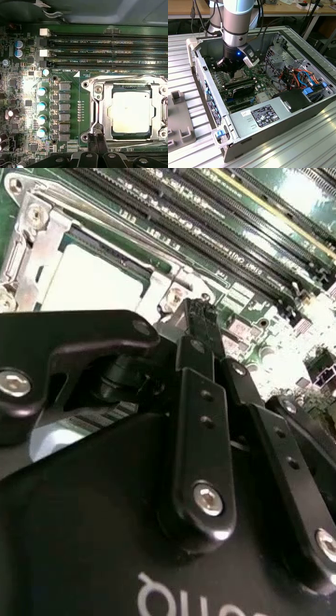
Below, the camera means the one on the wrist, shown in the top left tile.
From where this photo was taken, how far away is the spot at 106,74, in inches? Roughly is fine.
Its depth is about 8 in.
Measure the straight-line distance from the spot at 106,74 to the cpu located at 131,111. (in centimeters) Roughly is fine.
About 5 cm.
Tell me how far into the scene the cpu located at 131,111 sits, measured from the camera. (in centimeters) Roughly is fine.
The camera is 19 cm from the cpu located at 131,111.
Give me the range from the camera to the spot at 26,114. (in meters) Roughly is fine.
The camera is 0.19 m from the spot at 26,114.
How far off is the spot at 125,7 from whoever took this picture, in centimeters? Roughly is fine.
Looks like 16 cm.
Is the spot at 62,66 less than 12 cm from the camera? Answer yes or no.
No
